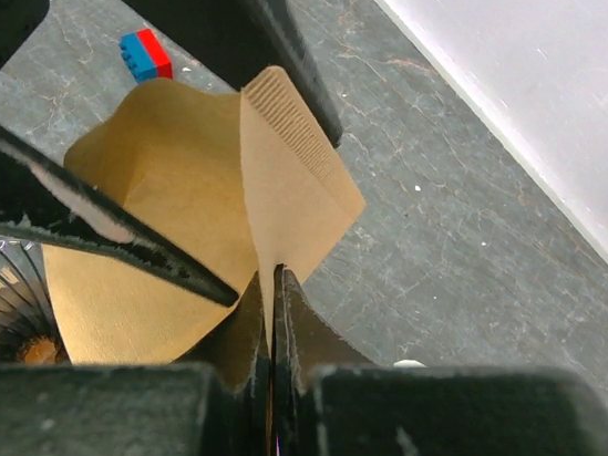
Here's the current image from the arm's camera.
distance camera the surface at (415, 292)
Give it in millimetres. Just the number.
515
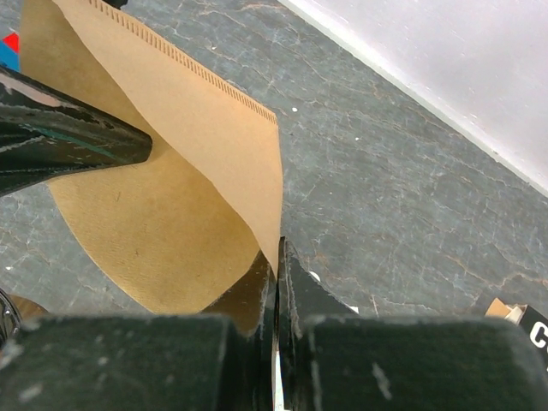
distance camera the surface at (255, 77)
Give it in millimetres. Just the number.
545
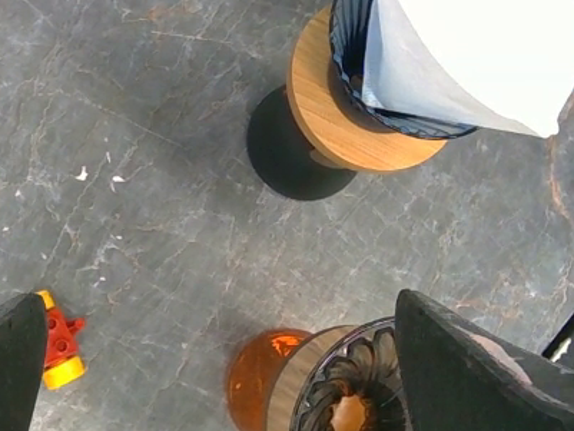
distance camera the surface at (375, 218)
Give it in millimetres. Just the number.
490
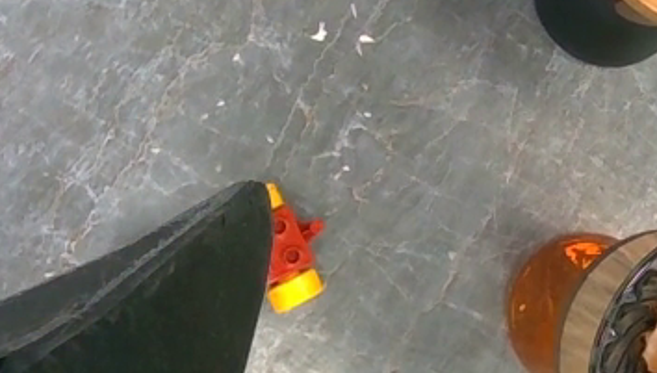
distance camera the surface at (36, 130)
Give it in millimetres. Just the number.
454
